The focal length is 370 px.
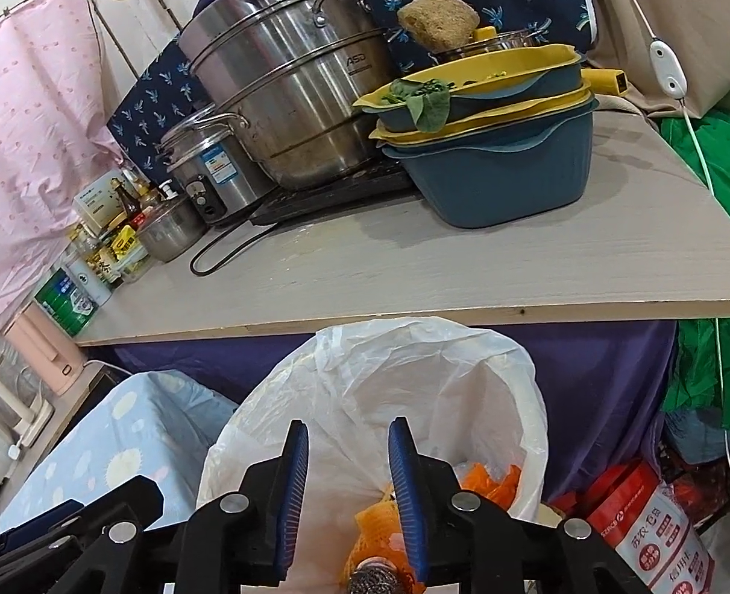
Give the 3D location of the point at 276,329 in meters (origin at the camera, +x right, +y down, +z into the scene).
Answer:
(-0.088, 0.032, 0.367)

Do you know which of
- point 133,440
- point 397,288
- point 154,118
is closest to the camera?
point 397,288

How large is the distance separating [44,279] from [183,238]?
0.589 meters

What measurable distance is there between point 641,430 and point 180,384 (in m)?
0.733

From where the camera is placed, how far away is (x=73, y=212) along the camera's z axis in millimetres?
974

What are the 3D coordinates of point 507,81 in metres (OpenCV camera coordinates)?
(0.105, -0.160, 0.227)

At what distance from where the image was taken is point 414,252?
35.5cm

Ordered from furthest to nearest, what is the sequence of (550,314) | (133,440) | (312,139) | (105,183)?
(105,183) → (312,139) → (133,440) → (550,314)

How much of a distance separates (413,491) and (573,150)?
0.994ft

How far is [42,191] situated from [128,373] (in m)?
0.722

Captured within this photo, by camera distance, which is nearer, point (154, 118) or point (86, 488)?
point (86, 488)

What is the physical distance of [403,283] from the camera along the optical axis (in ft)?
1.060

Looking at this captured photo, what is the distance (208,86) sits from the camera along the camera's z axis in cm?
44.6

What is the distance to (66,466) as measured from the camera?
378 mm

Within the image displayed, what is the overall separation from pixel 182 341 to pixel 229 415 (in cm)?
18.4

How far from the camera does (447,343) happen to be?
0.256 meters

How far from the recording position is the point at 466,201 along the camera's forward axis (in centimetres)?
32.0

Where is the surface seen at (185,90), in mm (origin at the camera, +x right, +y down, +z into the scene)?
(-486, -595, 845)

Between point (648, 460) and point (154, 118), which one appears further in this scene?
point (154, 118)

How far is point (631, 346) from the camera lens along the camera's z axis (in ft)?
1.084

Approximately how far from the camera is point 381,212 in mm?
464

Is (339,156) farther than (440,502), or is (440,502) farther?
(339,156)

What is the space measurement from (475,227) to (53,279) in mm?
1081
